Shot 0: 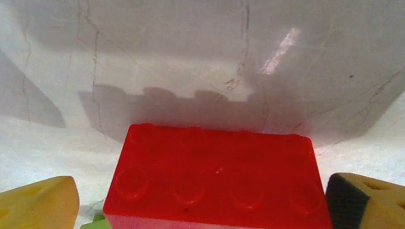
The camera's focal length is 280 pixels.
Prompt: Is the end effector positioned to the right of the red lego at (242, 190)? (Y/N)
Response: N.

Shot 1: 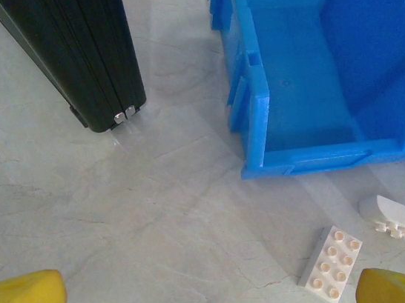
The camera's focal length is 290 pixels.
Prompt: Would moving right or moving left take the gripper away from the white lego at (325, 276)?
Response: Left.

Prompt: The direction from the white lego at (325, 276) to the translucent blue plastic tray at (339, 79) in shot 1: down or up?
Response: Up.

